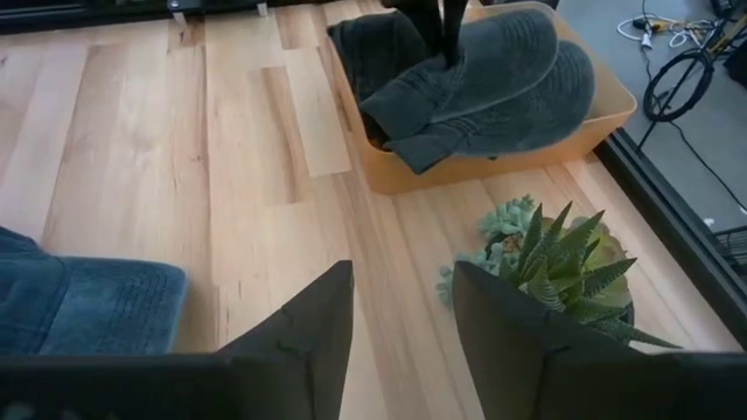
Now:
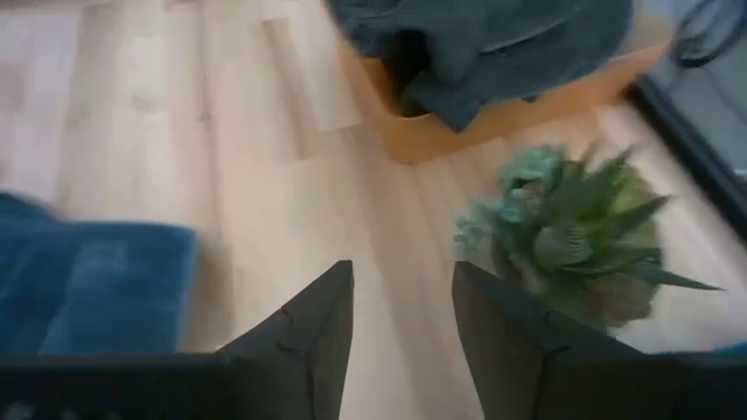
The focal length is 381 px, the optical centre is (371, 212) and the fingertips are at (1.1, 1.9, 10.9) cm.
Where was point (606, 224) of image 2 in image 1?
[577, 282]
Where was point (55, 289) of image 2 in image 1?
[39, 326]
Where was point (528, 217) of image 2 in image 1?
[506, 271]
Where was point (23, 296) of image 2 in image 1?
[5, 333]
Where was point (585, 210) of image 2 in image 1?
[558, 267]
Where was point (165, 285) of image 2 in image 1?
[153, 323]
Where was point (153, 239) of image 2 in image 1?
[142, 278]
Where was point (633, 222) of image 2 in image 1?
[603, 280]
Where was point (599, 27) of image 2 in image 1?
[553, 107]
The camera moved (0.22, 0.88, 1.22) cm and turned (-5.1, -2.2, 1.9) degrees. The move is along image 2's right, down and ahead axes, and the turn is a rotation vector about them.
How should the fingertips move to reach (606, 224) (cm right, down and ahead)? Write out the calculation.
In image 1: (577, 282)
Lens distortion: small
Corrected for the turn = (577, 282) rotated by (5.1, 2.2, -1.9) degrees = (595, 241)
Shift in y = 241 − 224 = 17 px
Pixels from centre = 241 − 212 = 29 px
Depth = (focal length × move down − pixels from centre × move ahead) / shift = (381 × 0.88 − 29 × 1.22) / 17 = (335.28 − 35.38) / 17 = 299.9 / 17 = 17.6 cm
Right of the camera ≈ 11.0 cm
Down from the camera ≈ 0.6 cm
Offset = (right, down, depth) − fingertips = (11.0, 0.6, 17.6) − (1.1, 1.9, 10.9) = (9.9, -1.3, 6.7) cm
Between the fingers? no
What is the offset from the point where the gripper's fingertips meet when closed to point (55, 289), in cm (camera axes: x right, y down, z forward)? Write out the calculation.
In image 1: (39, 326)
Lens distortion: small
Corrected for the turn = (39, 326) rotated by (5.1, 2.2, -1.9) degrees = (74, 297)
Shift in x = 74 − 55 = 19 px
Pixels from centre = 74 − 371 = -297 px
Depth = (focal length × move right − pixels from centre × move ahead) / shift = (381 × 0.22 − (-297) × 1.22) / 19 = (83.82 − (-362.34)) / 19 = 446.16 / 19 = 23.5 cm
Right of the camera ≈ -19.8 cm
Down from the camera ≈ 4.8 cm
Offset = (right, down, depth) − fingertips = (-19.8, 4.8, 23.5) − (1.1, 1.9, 10.9) = (-20.9, 2.9, 12.6) cm
Between the fingers? no
